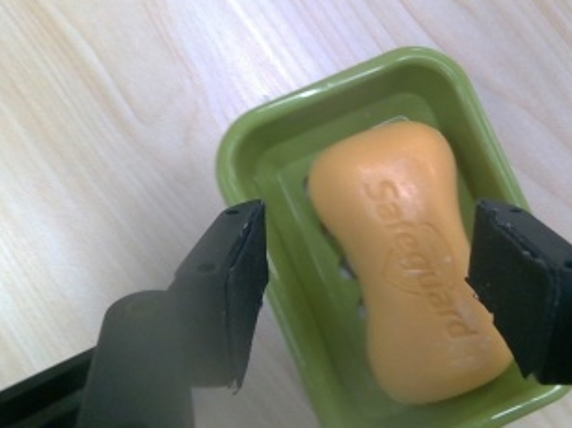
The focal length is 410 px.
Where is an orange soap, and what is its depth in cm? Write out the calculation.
Position in the image: (382, 173)
Edge pixels: (366, 131), (455, 395)
Apparent size = √((455 − 366)² + (395 − 131)²) = 279 px
Real size ≈ 8.9 cm
Distance = focal length × real size ÷ apparent size = 410 × 8.9 ÷ 279 = 13.1 cm
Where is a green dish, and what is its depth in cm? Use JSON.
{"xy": [410, 84], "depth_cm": 15.0}
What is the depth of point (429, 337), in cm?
12.4
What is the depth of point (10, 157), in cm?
16.8
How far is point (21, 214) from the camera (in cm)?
16.6
